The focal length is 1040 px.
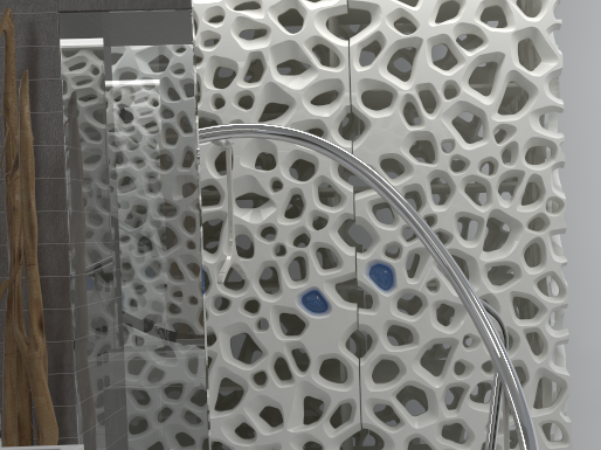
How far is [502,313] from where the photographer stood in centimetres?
482

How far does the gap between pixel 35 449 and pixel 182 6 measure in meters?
1.18

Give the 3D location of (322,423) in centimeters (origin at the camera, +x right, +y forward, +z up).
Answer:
(10, 489, -94)

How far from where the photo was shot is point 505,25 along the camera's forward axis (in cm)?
595

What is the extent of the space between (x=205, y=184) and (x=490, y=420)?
1936 mm

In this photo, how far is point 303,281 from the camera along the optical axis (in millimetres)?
4942

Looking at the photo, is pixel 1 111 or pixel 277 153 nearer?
pixel 1 111

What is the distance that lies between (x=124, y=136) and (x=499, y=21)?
149 inches

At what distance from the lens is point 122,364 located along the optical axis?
2689 mm

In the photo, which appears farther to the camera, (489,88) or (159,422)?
(489,88)

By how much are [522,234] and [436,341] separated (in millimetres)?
651

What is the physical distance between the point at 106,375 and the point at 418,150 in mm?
3596

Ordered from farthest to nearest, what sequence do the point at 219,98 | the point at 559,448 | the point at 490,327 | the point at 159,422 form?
the point at 219,98
the point at 559,448
the point at 490,327
the point at 159,422

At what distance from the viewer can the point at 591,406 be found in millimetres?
6995

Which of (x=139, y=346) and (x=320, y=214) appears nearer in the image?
(x=139, y=346)

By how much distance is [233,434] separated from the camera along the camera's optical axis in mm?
4964

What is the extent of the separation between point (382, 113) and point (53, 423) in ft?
8.62

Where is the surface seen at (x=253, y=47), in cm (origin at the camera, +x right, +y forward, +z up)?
(-21, 494, 83)

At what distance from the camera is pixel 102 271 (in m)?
2.69

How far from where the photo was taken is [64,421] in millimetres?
2701

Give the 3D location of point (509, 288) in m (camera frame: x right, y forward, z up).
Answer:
(0.98, 4.82, -0.30)

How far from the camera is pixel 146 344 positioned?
8.81 feet

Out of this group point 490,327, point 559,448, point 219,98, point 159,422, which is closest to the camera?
point 159,422
